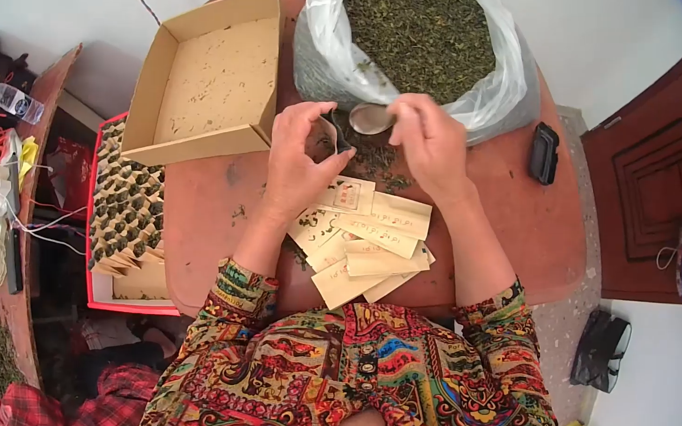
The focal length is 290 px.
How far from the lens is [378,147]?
1.371 ft

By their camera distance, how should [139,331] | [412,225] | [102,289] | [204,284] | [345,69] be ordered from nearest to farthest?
[345,69]
[412,225]
[204,284]
[102,289]
[139,331]

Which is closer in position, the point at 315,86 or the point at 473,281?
the point at 473,281

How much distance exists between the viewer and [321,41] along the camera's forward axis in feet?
1.043

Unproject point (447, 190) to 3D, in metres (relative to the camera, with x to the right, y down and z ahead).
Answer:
(0.115, -0.025, 0.295)

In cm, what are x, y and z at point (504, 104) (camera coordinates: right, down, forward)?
(22.6, -14.9, 32.3)

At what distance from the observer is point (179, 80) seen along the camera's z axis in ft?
1.596

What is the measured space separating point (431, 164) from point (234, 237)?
0.310 m

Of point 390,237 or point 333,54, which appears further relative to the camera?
point 390,237

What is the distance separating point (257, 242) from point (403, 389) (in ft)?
0.774

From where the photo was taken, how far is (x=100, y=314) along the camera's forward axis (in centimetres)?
80.6

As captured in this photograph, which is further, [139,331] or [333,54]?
[139,331]

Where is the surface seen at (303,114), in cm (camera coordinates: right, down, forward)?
(-3.9, -11.0, 30.1)

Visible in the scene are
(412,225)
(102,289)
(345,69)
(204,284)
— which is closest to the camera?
(345,69)

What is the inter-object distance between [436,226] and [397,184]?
0.083 m

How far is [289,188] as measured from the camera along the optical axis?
1.048 ft

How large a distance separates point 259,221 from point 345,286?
137 millimetres

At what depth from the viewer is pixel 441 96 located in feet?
1.313

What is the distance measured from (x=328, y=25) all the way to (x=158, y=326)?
130.3 cm

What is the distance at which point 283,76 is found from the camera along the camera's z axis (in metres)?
0.467

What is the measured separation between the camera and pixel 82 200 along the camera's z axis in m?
0.703

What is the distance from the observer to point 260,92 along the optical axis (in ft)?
1.481

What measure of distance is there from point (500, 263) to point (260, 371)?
0.301m
